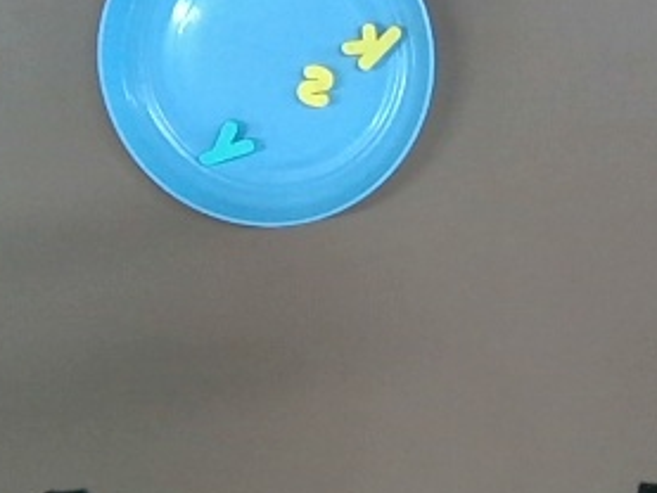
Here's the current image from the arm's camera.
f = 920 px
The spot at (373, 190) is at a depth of 0.577 m.
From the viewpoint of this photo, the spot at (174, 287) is 0.608 m away.
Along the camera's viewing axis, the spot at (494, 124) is 0.558 m out.
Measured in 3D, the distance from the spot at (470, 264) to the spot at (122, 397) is 0.245 m.
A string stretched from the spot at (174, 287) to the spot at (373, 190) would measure 0.144 m.
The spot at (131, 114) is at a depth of 0.563 m.
